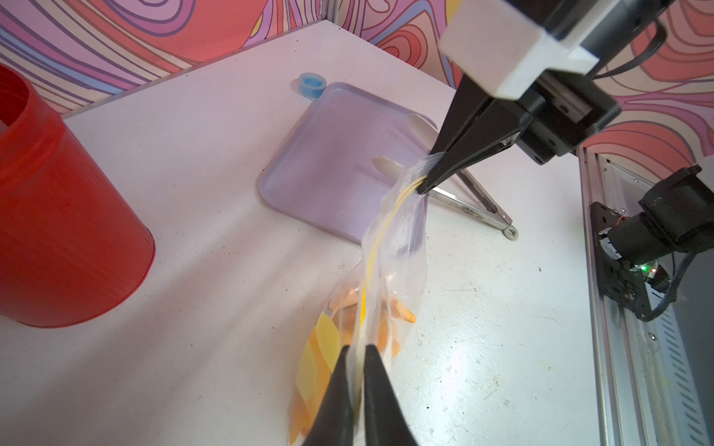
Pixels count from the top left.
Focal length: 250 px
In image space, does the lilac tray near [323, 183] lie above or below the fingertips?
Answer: Above.
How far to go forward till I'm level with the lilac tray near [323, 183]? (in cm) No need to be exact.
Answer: ~28 centimeters.
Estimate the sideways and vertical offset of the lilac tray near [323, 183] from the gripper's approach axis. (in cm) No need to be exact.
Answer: 5 centimeters left / 3 centimeters down.
